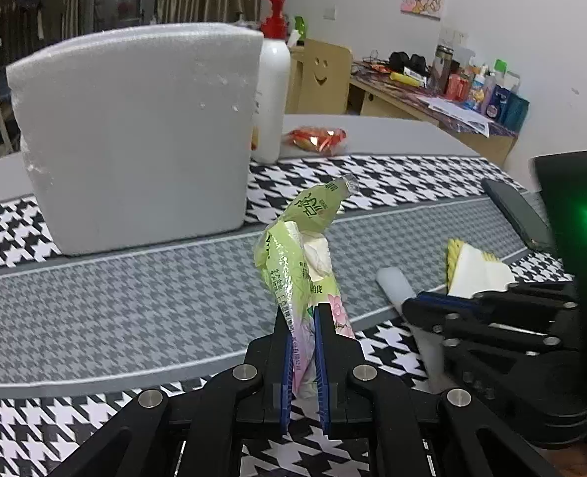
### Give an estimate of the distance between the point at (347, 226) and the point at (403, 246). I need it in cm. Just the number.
5.7

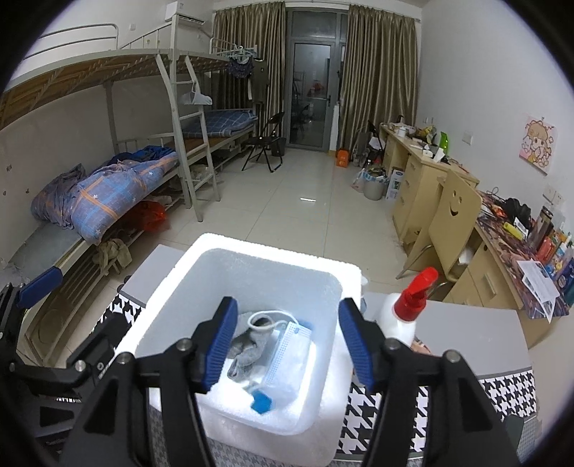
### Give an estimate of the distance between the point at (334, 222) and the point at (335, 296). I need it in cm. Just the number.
174.4

